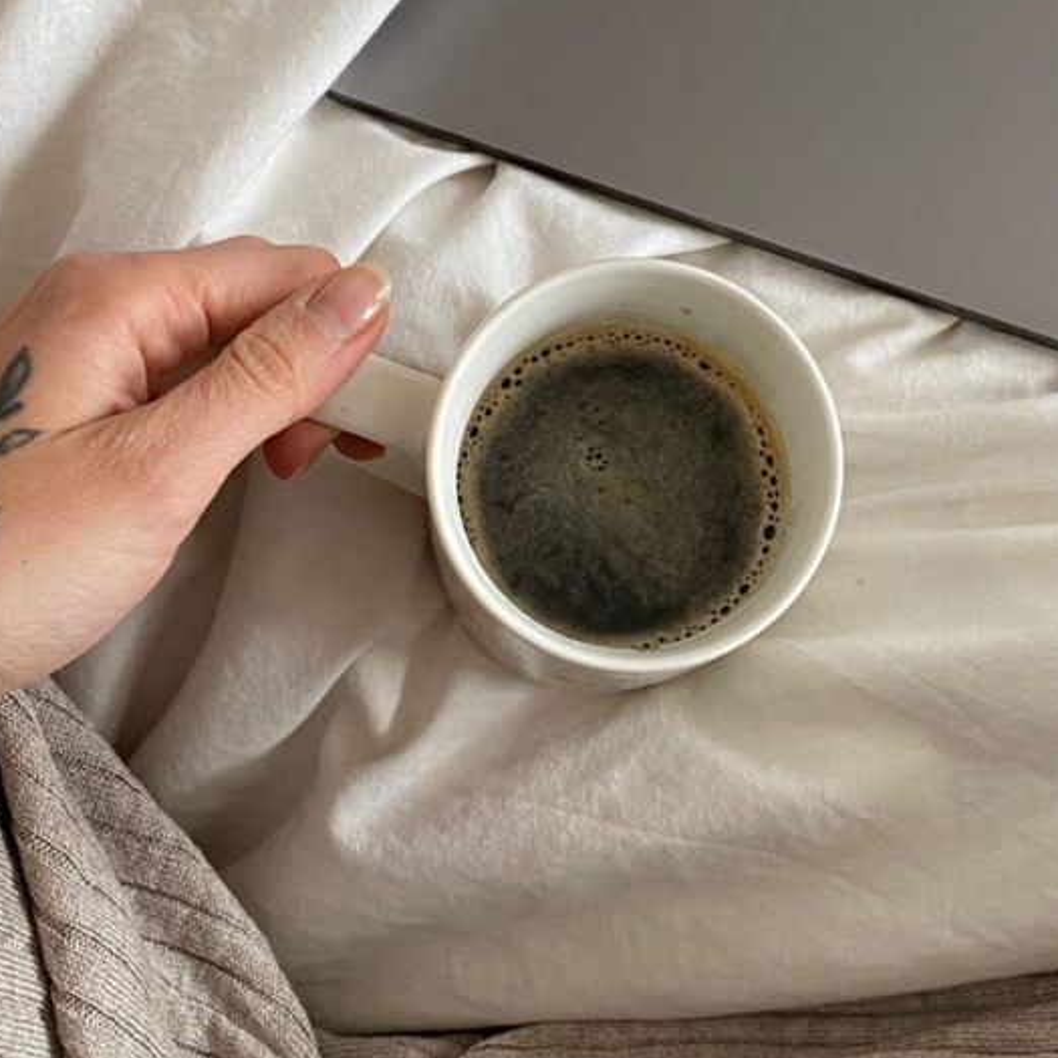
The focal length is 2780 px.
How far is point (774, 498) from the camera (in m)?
0.646
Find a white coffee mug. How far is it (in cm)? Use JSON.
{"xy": [490, 351], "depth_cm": 62.2}
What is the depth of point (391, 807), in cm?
65.5
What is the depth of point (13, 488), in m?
0.592
